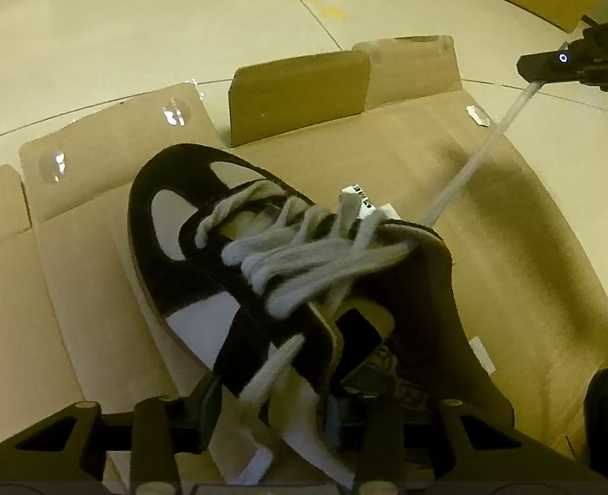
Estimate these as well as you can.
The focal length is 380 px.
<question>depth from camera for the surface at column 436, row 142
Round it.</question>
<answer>The depth is 35 cm.</answer>
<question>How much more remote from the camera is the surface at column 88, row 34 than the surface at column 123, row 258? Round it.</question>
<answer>About 14 cm further away.</answer>
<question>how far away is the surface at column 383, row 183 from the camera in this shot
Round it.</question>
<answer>The surface at column 383, row 183 sits about 31 cm away.</answer>
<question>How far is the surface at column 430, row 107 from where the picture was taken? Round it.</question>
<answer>37 cm from the camera.</answer>
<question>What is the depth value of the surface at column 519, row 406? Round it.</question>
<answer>Its depth is about 25 cm.</answer>
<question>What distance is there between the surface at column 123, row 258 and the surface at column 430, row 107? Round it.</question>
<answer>Somewhere around 33 cm.</answer>
